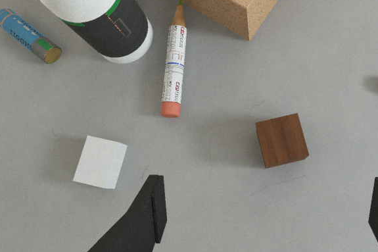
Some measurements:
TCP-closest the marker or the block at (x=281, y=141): the block
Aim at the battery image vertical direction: up
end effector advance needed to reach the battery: 189 millimetres
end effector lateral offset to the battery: left: 201 millimetres
